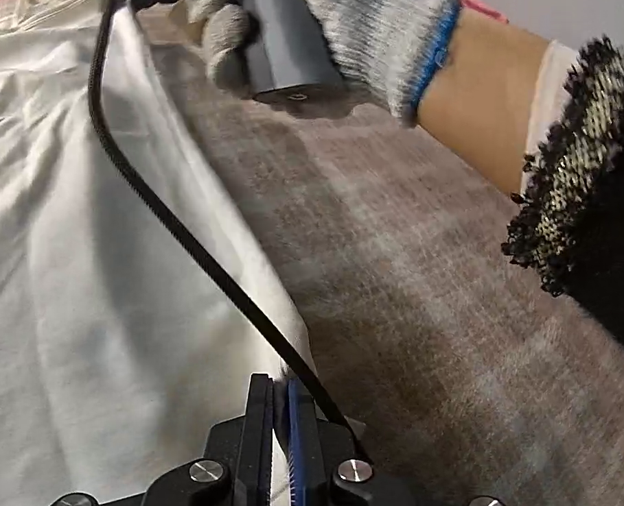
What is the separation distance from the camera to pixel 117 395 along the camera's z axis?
0.387 feet

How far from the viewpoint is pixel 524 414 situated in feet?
0.526

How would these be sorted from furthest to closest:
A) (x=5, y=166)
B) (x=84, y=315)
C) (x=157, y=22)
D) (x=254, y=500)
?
(x=157, y=22)
(x=5, y=166)
(x=84, y=315)
(x=254, y=500)

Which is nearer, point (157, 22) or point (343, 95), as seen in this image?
point (343, 95)

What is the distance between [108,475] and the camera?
10.2 centimetres

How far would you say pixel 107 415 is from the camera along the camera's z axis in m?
0.113

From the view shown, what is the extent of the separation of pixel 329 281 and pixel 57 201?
0.120 meters

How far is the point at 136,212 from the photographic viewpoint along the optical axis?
16.2 centimetres

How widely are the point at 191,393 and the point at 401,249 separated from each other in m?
0.118

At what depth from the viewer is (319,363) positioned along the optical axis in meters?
0.149

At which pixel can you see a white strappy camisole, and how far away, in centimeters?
(1,260), 13.0 centimeters

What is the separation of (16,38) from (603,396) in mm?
447

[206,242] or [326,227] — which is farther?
[326,227]

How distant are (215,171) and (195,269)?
5.9 centimetres

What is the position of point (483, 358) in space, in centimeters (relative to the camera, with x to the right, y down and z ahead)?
(7.7, 4.6, 17.2)

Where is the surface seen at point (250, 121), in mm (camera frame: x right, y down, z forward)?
(-33, -74, 226)

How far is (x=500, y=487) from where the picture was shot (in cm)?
13.6

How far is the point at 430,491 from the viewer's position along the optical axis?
12.9 centimetres

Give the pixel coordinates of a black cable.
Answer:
(149,195)
